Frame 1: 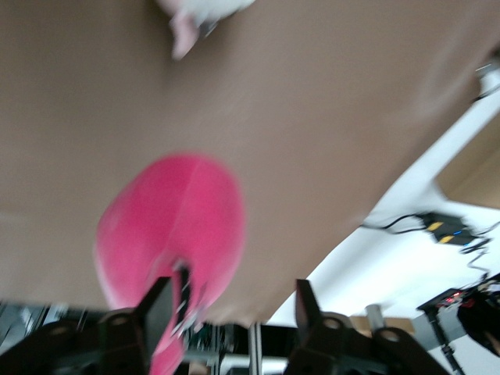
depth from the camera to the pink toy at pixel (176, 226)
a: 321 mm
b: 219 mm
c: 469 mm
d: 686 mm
b
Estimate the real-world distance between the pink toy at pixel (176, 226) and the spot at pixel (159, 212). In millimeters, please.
17 mm
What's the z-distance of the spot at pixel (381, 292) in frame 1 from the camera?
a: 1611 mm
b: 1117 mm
b
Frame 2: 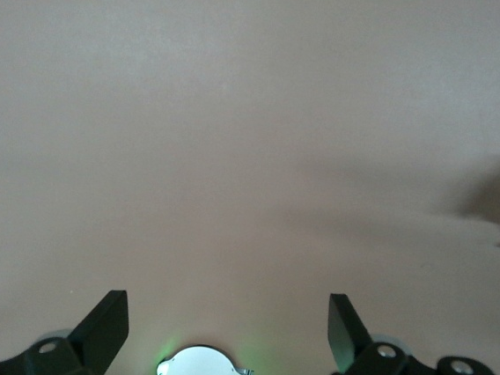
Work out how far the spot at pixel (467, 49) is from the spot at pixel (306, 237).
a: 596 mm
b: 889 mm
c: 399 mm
c
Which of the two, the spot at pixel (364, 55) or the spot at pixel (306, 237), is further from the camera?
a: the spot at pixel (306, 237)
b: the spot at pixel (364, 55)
a
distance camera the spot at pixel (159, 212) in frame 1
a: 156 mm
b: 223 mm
b
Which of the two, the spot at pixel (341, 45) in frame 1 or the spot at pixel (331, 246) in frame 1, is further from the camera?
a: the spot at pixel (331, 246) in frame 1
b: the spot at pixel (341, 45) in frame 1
a
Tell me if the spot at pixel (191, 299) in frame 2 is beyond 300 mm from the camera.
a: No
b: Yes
b
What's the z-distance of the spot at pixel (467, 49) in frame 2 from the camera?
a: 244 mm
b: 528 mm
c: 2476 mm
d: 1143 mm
b
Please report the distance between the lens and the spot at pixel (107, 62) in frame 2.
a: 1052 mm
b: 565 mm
b
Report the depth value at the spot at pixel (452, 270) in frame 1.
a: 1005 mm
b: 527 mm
a
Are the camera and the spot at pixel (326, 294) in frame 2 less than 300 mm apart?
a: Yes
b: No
b
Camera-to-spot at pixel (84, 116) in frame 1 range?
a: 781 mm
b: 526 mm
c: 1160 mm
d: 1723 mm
b
